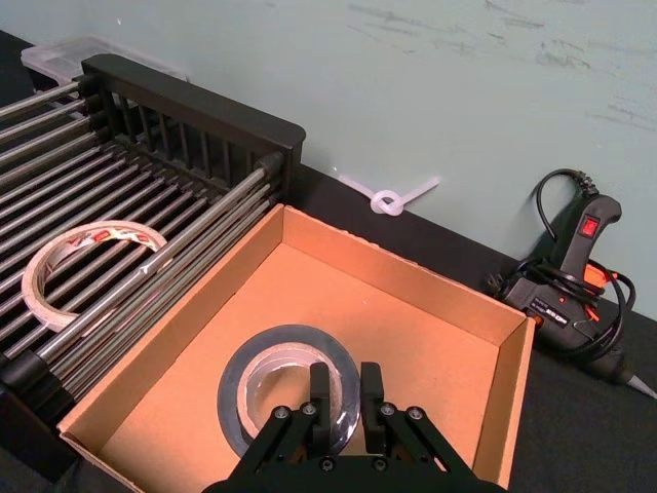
**Tell me the distance from the viewpoint to pixel (x=387, y=65). Measure in inches.**
12.4 inches.

**How far into the scene is the roll at (x=257, y=359), counting from the camera in inches?**
About 7.2 inches from the camera.

**What's the distance to pixel (x=61, y=214) from the camera position in inches?**
12.6 inches, roughly.

